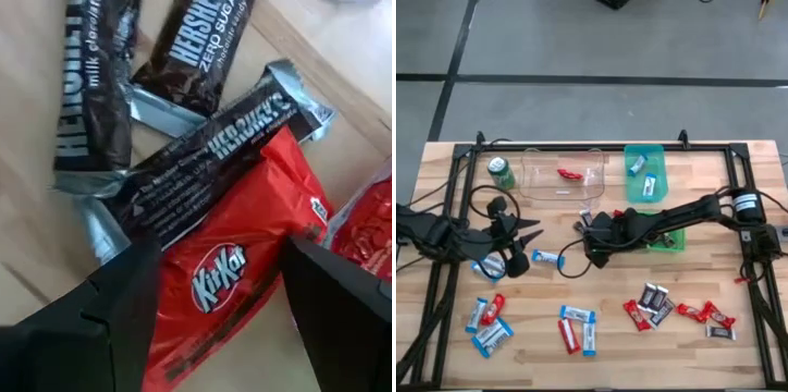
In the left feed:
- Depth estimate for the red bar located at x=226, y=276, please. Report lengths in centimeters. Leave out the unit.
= 10.4
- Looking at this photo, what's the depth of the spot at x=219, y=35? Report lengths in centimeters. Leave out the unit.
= 12.0
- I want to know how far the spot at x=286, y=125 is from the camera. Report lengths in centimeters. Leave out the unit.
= 11.4
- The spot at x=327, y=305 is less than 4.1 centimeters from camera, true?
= no
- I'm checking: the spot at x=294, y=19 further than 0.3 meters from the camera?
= no
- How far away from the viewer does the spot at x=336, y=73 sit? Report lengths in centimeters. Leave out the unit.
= 13.3
